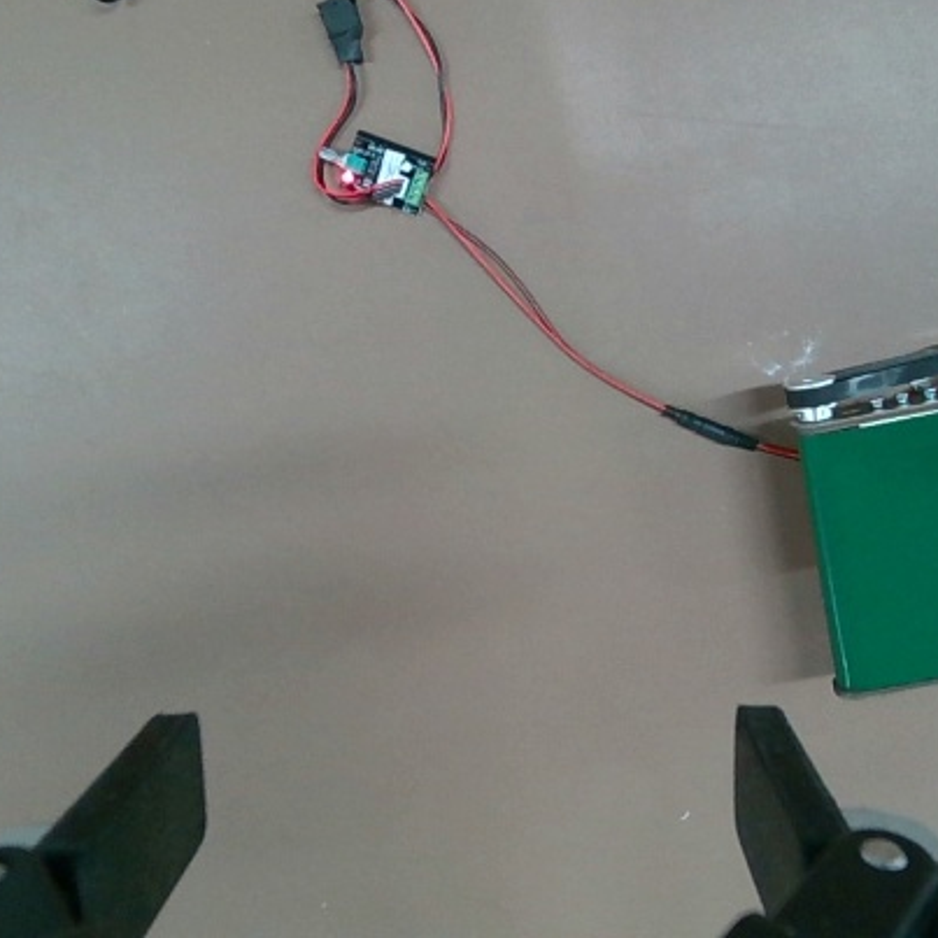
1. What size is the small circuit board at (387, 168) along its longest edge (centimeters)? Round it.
5 cm
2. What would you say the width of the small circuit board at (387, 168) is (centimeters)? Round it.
3 cm
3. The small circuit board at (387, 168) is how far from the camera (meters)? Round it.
0.52 m
